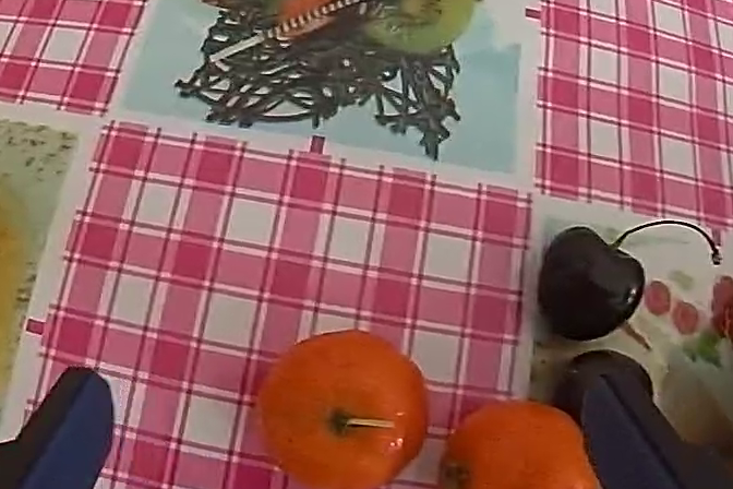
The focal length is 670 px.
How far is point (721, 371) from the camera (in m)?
0.167
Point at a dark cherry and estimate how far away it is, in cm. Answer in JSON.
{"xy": [592, 286], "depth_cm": 15.3}
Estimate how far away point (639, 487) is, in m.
0.080
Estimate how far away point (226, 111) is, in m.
0.185
